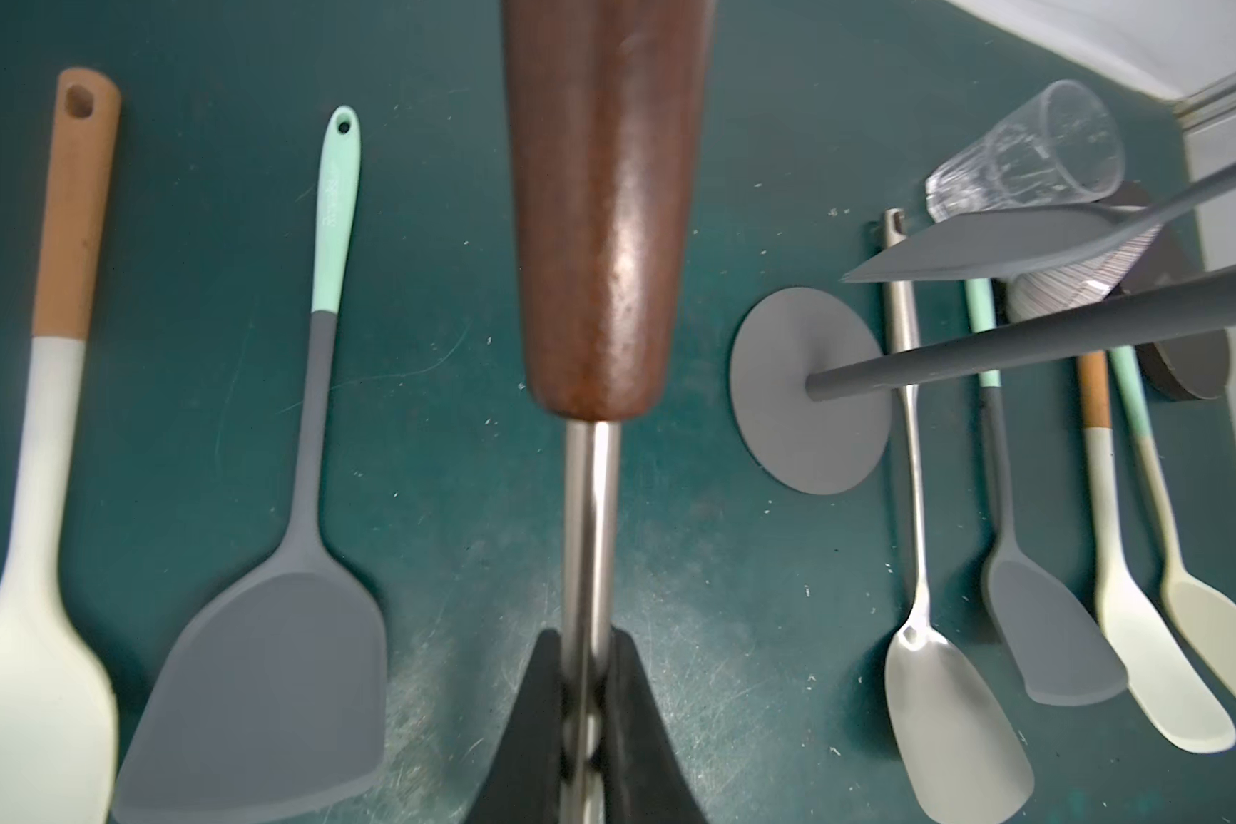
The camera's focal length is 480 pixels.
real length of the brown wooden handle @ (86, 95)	12cm
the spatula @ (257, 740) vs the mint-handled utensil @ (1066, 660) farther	the mint-handled utensil
